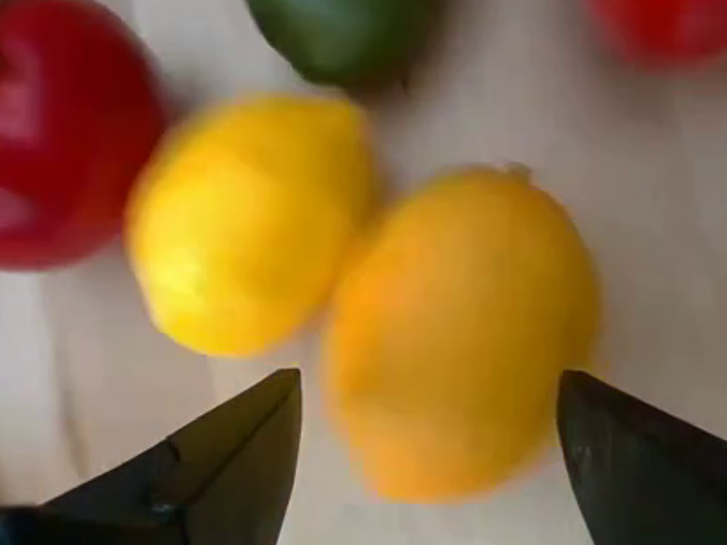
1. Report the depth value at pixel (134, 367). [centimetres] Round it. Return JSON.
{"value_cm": 18}
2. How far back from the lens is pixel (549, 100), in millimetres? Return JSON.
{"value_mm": 158}
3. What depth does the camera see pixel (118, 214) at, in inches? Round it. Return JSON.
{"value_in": 6}
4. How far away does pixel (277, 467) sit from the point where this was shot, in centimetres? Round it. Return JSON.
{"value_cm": 8}
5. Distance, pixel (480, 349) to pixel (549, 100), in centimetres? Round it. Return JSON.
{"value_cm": 9}
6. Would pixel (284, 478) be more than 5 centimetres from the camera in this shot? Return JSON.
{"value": true}
